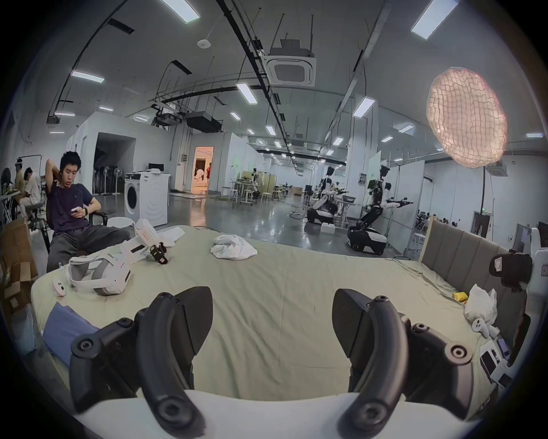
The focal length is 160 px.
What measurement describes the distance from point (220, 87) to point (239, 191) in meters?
4.072

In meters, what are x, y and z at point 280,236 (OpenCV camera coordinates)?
(0.102, 0.291, 2.898)

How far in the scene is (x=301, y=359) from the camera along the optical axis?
0.921ft

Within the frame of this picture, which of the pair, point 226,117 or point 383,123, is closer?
point 383,123

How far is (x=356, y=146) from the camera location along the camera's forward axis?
505.9 centimetres

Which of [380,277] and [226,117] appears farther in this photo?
[226,117]

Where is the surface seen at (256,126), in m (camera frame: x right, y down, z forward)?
(-0.855, -4.460, 6.837)

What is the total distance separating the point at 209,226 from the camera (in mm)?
2921

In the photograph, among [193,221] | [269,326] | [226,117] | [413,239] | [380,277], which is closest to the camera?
[269,326]

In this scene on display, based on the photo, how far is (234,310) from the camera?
0.420 meters

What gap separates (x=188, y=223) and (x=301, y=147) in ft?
20.401

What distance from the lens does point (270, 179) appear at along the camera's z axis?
6802mm

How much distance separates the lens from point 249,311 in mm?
430

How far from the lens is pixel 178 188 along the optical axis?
6234 millimetres

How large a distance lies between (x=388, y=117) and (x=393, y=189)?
4355 mm

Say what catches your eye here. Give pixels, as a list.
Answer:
- seated person (71, 213)

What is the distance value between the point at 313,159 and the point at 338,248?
5.338 meters

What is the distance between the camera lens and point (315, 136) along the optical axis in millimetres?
6987
